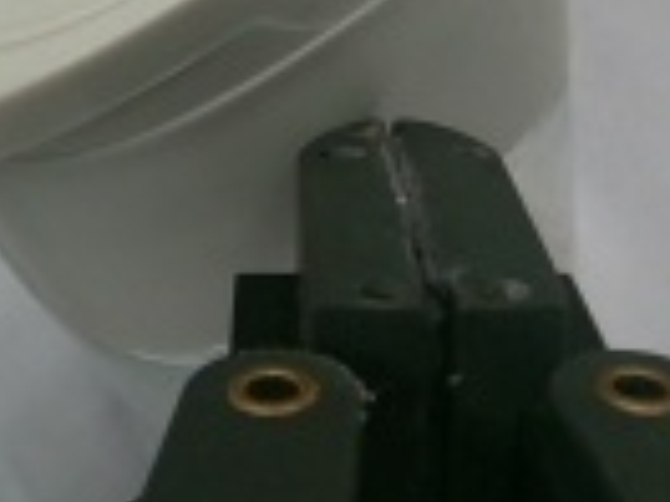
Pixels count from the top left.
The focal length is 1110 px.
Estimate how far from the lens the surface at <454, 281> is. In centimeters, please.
8.3cm.
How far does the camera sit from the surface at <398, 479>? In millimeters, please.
80mm.
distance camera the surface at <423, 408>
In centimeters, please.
8.0cm.
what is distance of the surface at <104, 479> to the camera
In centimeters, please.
18.8cm.
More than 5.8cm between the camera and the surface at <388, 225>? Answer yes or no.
Yes.
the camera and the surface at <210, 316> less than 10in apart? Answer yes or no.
Yes.
